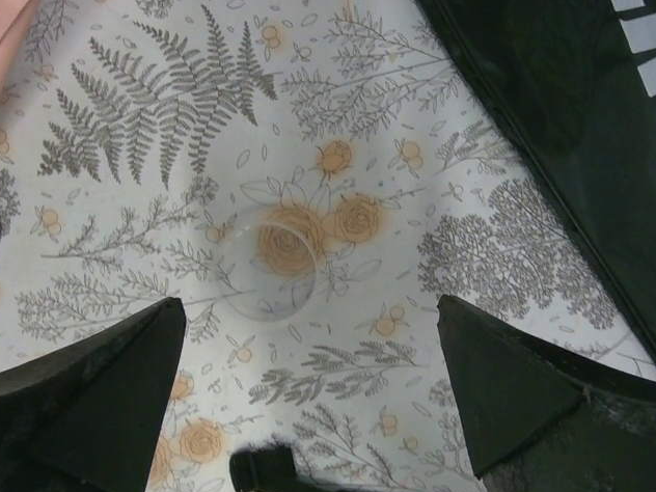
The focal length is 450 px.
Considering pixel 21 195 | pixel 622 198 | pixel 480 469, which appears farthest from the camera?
pixel 21 195

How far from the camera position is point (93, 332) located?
0.279m

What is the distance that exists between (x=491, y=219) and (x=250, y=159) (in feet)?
0.489

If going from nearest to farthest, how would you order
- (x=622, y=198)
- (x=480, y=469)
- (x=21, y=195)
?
(x=480, y=469), (x=622, y=198), (x=21, y=195)

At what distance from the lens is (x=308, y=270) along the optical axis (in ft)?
0.901

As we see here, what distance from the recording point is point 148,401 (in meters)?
0.117

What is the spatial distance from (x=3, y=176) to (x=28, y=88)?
5.7 centimetres

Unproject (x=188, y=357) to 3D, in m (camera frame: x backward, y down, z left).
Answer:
(-0.279, 0.070, 0.088)

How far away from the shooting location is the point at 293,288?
27.5cm

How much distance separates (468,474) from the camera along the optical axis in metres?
0.281

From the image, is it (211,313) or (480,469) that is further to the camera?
(211,313)

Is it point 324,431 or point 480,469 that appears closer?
point 480,469

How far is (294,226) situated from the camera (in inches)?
10.77

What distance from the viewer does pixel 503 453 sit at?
3.91 inches

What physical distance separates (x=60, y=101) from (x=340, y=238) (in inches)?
7.60

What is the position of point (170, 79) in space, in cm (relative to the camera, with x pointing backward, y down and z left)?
(-27.0, -10.1, 9.6)

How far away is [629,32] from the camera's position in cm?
24.1

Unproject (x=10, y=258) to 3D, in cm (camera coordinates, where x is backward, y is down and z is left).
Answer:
(-27.7, 0.8, 20.3)

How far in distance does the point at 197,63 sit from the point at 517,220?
8.42 inches

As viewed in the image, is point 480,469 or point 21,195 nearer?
point 480,469

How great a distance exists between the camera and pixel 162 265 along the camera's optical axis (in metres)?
0.276

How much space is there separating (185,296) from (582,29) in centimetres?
27.3

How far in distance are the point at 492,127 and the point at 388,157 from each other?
0.208 ft
